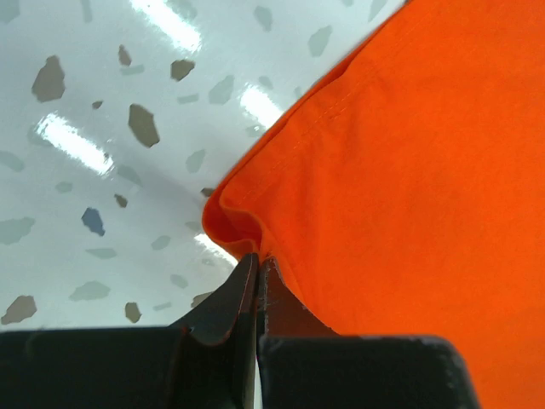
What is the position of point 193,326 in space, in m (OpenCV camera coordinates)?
(-0.019, 0.026, 0.073)

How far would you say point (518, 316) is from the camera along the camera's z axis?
0.276 metres

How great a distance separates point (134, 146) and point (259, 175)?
0.214 feet

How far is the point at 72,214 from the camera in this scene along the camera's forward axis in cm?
16.6

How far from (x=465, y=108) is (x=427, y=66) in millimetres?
39

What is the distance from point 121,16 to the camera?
147mm

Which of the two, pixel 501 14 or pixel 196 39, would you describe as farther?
pixel 501 14

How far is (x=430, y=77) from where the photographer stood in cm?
19.2

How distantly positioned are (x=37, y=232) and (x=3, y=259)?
0.022 m

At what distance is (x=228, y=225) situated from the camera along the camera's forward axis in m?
0.185

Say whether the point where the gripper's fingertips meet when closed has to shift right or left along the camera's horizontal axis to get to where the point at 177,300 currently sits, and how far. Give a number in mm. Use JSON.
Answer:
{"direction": "left", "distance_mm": 51}

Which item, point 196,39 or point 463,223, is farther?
point 463,223

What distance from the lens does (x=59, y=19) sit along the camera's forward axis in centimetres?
14.2

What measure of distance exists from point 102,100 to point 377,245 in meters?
0.178

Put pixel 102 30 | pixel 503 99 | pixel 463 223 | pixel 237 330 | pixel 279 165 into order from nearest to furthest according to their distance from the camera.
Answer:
pixel 237 330 < pixel 102 30 < pixel 279 165 < pixel 503 99 < pixel 463 223

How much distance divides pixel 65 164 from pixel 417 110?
193mm

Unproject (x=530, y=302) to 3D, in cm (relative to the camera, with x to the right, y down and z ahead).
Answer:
(21.2, 8.0, 27.5)

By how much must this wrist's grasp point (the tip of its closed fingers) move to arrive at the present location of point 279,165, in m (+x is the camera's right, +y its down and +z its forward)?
(0.009, -0.047, 0.036)

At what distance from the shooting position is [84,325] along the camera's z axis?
0.185m

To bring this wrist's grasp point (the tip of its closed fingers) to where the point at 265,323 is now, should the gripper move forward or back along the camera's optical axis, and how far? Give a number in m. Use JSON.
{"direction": "back", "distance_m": 0.072}

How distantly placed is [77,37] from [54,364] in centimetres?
16.0

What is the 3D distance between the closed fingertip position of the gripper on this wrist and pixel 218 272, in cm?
5.7

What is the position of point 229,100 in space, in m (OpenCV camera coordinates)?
(-0.025, -0.055, 0.169)

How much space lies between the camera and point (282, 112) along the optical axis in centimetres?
17.8

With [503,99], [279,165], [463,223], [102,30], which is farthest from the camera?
[463,223]

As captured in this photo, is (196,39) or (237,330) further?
(196,39)

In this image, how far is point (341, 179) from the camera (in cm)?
19.7
